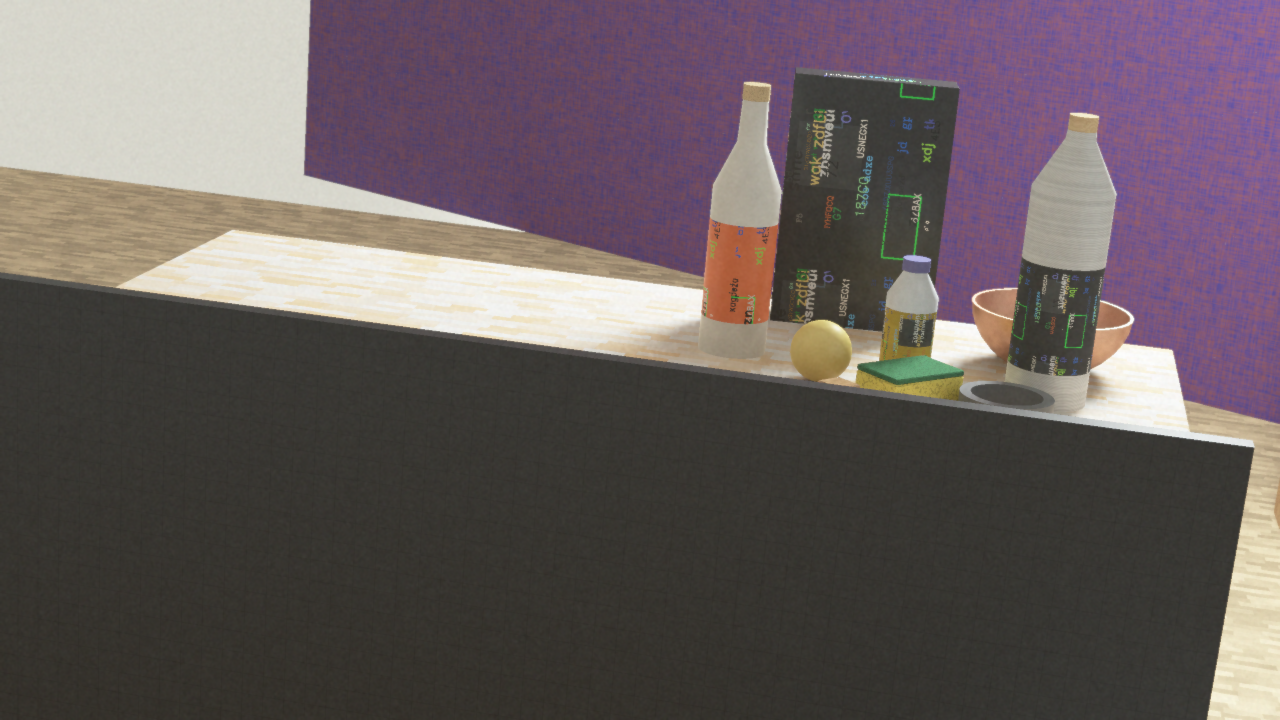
Tell me the distance between the box at column 859, row 192 and the bottle at column 742, row 239. A rough figure will do. Tell me briefly.
It's about 0.2 metres.
What distance is there between the surface at column 806, row 132 and the surface at column 901, row 300? A rough figure will do. Tell me briefly.
I get 0.3 metres.
For this image, determine the depth of the bottle at column 742, row 239. A rough figure will do. Tell me briefly.
Looks like 2.2 metres.
Determine whether the surface at column 420, row 53 or the surface at column 901, row 300 is closer to the camera. Tell me briefly.
The surface at column 901, row 300, it seems.
I need to know if the box at column 859, row 192 is closer than 2 metres to the camera.
no
Is the surface at column 779, row 126 nearer the camera than the surface at column 854, row 104, or is it the reverse? Tell me briefly.
I'd say the surface at column 854, row 104.
Compute the depth of the surface at column 832, row 337 in camera coordinates. A rough figure will do. Tell me briefly.
It's 2.1 metres away.
Tell me how far into the scene the surface at column 806, row 132 sits, measured from the camera. A rough figure will do. Tell me briefly.
Estimated at 2.4 metres.
